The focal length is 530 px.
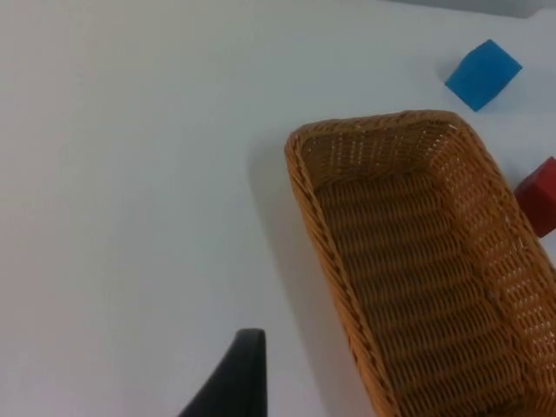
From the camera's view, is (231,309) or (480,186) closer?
(231,309)

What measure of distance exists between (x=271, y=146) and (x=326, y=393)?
23.6 cm

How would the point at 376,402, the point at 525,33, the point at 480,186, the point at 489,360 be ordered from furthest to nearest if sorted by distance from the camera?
the point at 525,33
the point at 480,186
the point at 489,360
the point at 376,402

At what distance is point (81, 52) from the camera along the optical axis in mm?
518

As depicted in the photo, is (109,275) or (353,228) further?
(353,228)

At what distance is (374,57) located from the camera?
62.2 centimetres

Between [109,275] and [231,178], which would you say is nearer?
[109,275]

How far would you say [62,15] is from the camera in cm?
53.5

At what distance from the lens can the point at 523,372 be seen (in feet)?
1.491

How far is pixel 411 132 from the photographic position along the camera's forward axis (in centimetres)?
50.5

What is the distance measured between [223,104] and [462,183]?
24.5 cm

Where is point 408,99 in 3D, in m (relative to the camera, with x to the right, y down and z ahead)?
(0.143, -0.134, 0.602)

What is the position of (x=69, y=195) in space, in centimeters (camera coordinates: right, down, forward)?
(-17.5, -1.9, 44.2)

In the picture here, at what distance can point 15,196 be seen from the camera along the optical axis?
0.429 m

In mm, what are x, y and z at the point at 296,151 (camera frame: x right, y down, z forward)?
(13, -55, 441)

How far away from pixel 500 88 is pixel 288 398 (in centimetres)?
41.1

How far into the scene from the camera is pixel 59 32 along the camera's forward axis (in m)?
0.523

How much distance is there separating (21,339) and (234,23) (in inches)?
15.42

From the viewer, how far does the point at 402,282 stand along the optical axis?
470 mm

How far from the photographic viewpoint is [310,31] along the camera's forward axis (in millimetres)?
617

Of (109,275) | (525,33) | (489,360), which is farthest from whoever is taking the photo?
(525,33)

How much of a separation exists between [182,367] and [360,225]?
20.1cm

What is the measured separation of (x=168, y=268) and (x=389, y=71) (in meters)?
0.353
